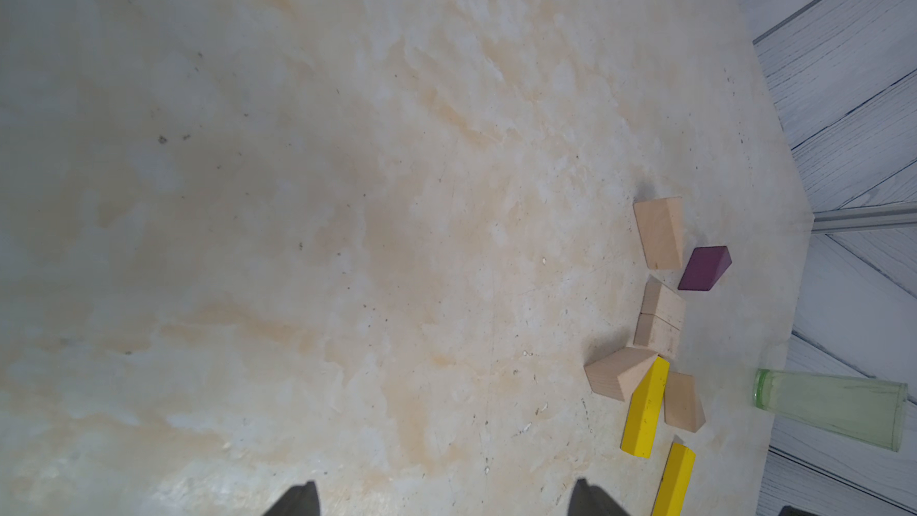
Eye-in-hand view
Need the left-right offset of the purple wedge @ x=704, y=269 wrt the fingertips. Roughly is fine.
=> 29 centimeters right
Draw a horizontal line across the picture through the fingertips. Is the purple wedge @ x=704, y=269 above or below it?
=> above
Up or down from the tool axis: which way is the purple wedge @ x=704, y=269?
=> down
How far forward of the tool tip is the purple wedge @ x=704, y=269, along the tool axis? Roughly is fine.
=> 27 centimeters
